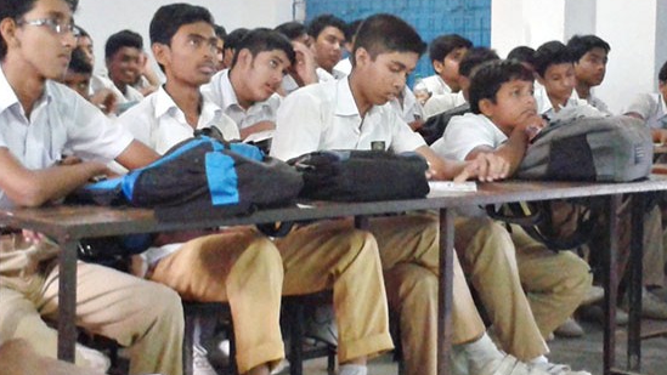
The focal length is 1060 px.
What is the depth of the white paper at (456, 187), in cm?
293.0
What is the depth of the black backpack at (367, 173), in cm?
262.3
